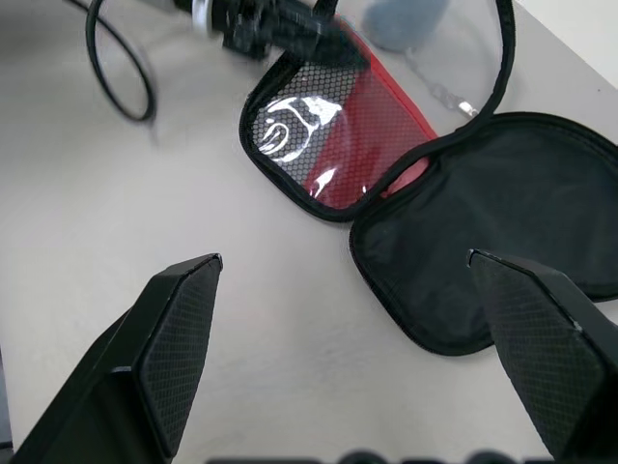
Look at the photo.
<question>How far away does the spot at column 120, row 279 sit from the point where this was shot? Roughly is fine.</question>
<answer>0.23 m</answer>
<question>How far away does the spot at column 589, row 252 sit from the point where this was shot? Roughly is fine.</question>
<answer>0.29 m</answer>
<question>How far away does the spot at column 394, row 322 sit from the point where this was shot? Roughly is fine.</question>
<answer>0.25 m</answer>
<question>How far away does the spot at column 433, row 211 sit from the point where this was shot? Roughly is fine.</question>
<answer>0.29 m</answer>
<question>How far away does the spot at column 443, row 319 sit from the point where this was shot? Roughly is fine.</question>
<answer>0.25 m</answer>
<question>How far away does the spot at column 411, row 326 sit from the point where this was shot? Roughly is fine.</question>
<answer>0.24 m</answer>
